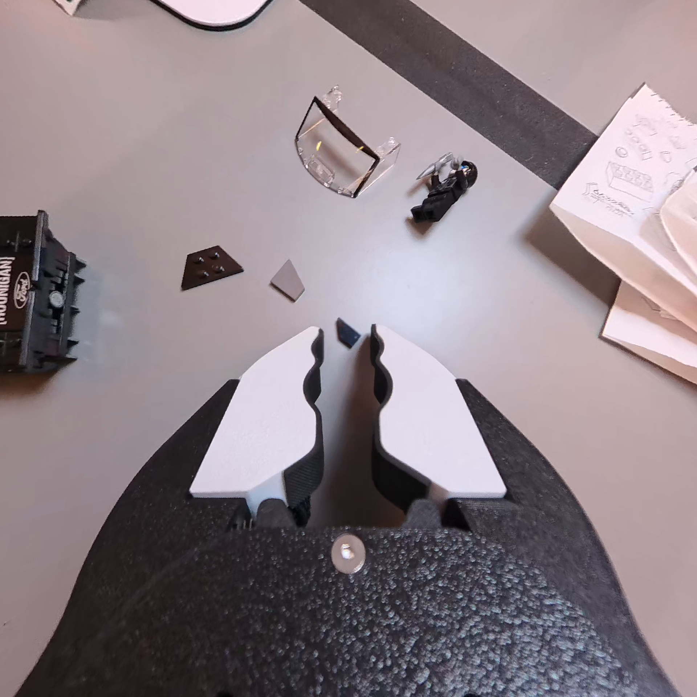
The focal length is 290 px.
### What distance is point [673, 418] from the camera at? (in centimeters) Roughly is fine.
15 cm

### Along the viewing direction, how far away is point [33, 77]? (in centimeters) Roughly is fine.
16 cm

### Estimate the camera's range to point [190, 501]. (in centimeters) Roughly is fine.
6 cm

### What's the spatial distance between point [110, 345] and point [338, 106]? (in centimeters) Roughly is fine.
18 cm

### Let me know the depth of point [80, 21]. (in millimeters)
165 mm

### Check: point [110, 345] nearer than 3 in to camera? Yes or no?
no

